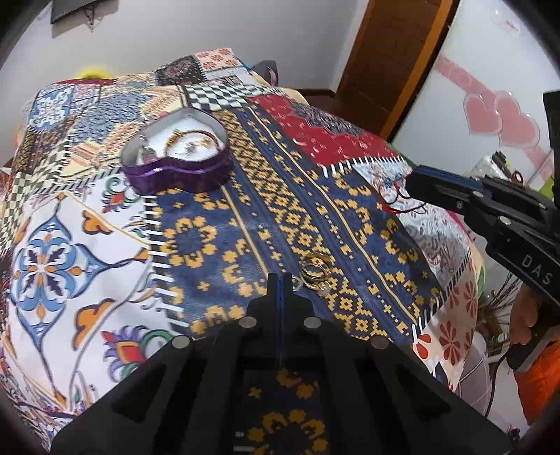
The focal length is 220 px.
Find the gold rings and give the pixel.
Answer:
(315, 271)

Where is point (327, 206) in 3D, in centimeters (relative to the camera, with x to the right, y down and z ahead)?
(3.7, -1.5, 16.9)

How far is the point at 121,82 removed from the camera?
404 millimetres

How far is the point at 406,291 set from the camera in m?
0.137

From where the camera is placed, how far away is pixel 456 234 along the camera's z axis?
0.614 ft

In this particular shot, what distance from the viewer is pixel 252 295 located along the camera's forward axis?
0.413ft

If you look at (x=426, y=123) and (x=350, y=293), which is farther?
(x=426, y=123)

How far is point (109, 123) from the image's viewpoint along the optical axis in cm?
18.3

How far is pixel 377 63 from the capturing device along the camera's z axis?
128.7cm

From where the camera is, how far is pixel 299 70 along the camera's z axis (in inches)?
58.48

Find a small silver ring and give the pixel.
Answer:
(296,281)

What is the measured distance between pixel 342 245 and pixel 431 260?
90 millimetres

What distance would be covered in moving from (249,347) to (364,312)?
0.088 metres

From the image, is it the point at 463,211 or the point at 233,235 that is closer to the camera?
the point at 463,211

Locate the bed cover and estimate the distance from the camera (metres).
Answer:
[209,224], 0.151 metres

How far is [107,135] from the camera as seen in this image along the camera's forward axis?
0.175 metres

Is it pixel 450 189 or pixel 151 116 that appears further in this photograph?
pixel 151 116

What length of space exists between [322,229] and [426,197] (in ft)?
0.257

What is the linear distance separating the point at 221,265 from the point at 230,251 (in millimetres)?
12

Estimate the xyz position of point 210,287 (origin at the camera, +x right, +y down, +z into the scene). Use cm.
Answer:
(-4.3, 3.8, 12.5)
